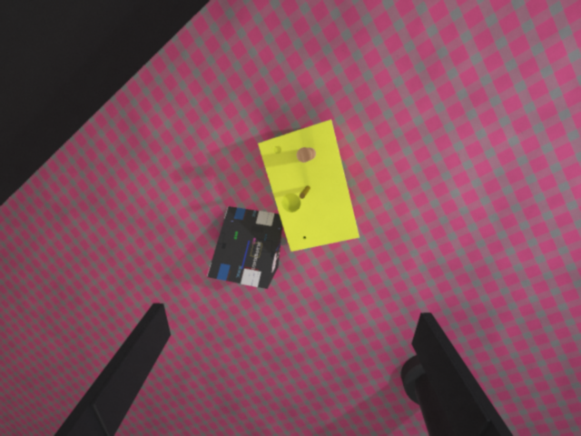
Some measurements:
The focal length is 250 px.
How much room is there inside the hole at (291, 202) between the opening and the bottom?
1.0 cm.
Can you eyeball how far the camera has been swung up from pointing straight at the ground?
19°.
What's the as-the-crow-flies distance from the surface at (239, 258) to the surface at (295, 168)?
14.7 cm.
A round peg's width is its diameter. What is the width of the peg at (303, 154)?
1.3 cm.
